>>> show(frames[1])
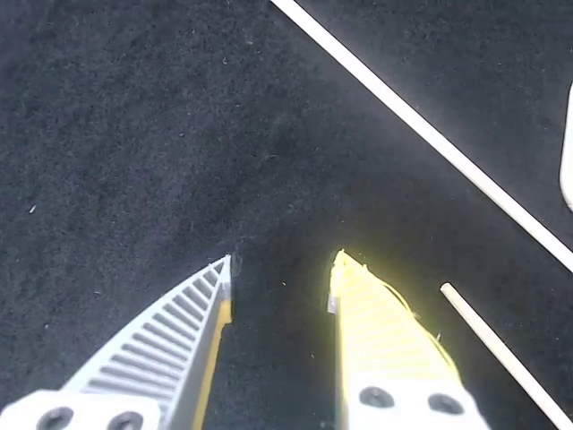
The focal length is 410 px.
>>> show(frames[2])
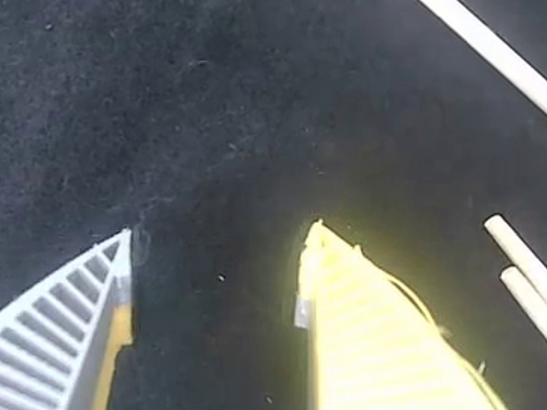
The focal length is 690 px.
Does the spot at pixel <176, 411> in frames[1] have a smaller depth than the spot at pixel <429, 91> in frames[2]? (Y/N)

Y

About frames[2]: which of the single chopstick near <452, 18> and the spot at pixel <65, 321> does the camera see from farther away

the single chopstick near <452, 18>

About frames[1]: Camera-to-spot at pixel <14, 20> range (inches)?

roughly 6.3 inches

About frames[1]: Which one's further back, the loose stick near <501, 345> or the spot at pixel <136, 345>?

the loose stick near <501, 345>

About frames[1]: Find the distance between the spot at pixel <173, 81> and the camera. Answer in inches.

roughly 6.4 inches

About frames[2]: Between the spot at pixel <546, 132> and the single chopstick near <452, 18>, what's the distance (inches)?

roughly 1.4 inches

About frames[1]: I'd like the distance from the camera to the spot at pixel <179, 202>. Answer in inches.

roughly 6.2 inches

